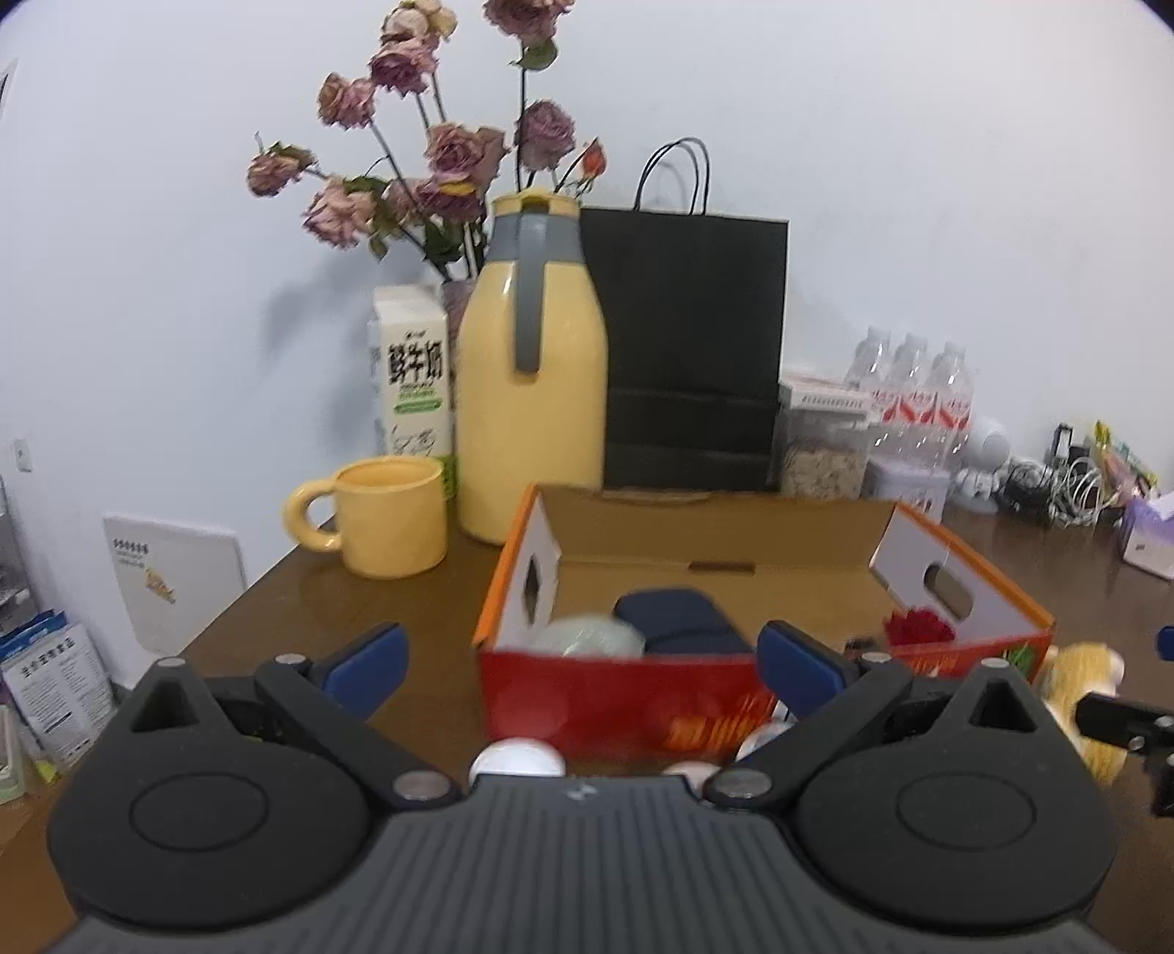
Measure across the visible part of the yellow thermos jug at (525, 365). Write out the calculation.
Actual size ~ 13.1 cm
Endpoints: (458, 365), (606, 366)
Apparent size = sqrt((606 - 458)**2 + (366 - 365)**2) = 148 px
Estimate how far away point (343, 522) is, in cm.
41.4
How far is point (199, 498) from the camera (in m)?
0.804
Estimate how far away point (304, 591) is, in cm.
39.1
